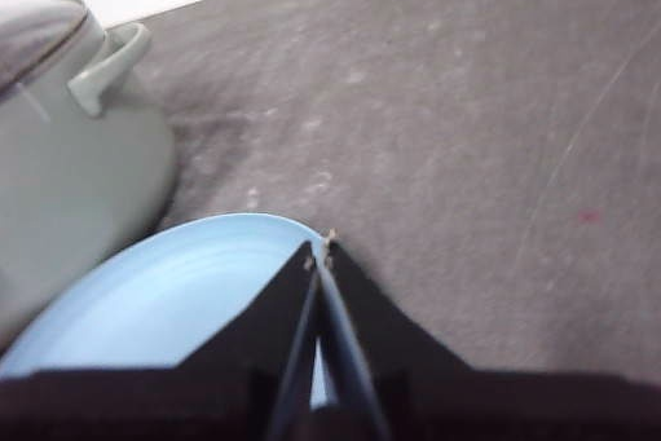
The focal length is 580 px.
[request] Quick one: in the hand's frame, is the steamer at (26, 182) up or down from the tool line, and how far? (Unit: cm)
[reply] Down: 6.0 cm.
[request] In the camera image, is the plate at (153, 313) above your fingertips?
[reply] Nope.
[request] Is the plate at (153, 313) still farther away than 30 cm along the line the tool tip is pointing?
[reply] Nope.
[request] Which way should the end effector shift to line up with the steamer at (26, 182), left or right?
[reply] Left.
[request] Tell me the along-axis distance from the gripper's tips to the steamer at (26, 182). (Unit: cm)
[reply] 16.8 cm.
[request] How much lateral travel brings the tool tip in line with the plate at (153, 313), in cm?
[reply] Left: 9.2 cm.
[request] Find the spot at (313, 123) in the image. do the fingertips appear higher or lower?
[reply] Lower.
